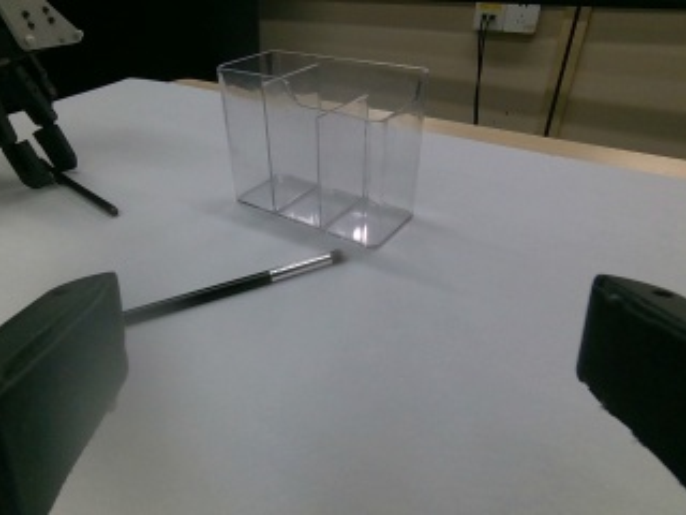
Find the organizer. Give the pixel, then the depth in m. Answer: (326, 146), 0.280 meters
